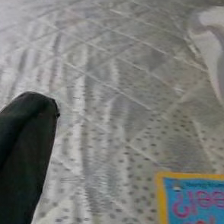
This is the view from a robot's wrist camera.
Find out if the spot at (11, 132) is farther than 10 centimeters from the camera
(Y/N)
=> N
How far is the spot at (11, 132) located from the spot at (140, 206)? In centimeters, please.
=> 42.0 centimeters
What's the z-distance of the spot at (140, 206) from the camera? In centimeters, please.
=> 46.8 centimeters
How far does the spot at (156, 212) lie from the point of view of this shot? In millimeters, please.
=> 460 millimeters
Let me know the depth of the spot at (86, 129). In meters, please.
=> 0.575 meters
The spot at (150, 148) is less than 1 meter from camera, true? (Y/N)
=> Y
